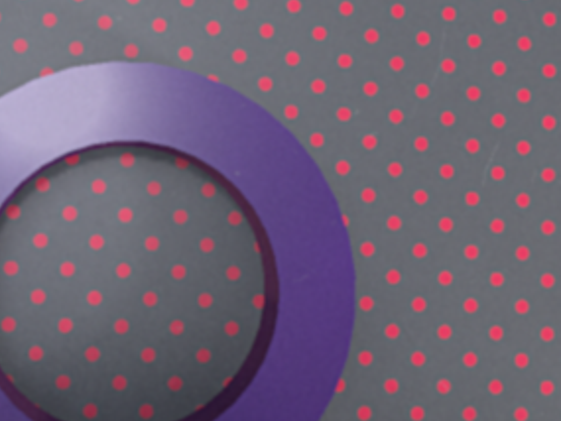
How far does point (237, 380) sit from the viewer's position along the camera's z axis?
303mm

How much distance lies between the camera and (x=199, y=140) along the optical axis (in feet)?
0.937

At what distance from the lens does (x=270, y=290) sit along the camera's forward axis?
30.1cm

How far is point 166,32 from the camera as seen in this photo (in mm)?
308

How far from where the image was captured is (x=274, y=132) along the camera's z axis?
0.289 metres
